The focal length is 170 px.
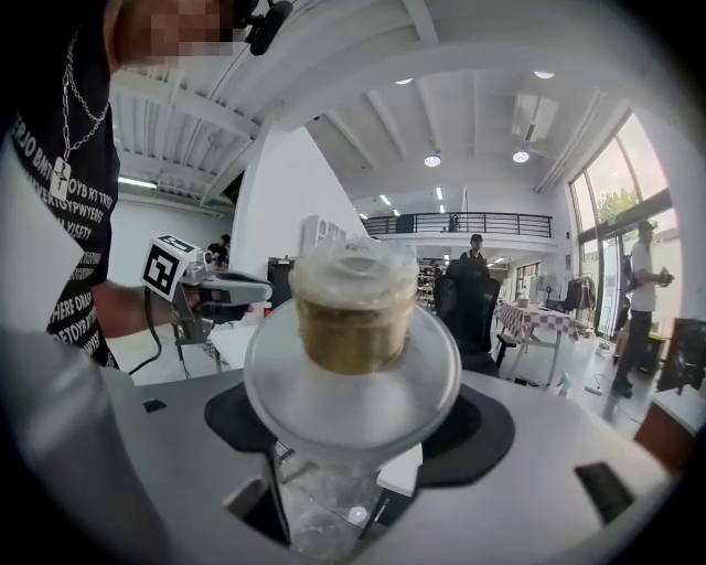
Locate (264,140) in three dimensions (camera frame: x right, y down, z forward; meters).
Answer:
(-0.843, -1.307, 1.161)

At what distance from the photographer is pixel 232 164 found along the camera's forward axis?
1770mm

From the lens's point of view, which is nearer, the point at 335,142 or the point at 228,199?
the point at 228,199

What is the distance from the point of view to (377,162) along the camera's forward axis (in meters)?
6.165

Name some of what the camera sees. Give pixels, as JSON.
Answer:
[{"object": "bottle", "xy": [354, 331]}]

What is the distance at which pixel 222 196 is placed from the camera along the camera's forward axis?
2.784 metres

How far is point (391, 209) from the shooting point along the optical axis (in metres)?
7.462

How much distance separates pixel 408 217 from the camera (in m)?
6.380

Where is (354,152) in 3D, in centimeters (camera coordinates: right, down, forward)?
(-0.3, -500.0, 555.8)

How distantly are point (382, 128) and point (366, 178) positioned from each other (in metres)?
2.295

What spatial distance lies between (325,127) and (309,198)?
4136 millimetres

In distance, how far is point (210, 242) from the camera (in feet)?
11.696

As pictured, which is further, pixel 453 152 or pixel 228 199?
pixel 453 152

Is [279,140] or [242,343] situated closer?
[242,343]

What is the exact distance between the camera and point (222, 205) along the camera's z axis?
323.9cm

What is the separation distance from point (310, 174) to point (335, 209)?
943 mm

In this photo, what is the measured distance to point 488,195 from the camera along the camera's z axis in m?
4.752

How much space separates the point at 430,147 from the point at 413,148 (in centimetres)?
66.3
